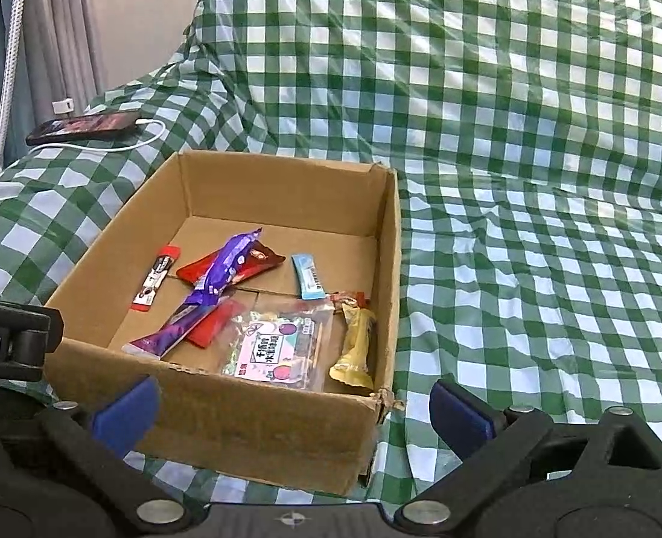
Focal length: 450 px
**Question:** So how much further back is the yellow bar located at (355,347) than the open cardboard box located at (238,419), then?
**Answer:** 93 mm

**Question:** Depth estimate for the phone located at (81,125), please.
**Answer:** 524 mm

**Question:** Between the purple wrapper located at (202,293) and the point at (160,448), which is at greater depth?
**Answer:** the purple wrapper located at (202,293)

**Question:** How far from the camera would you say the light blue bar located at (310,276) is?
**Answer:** 501 mm

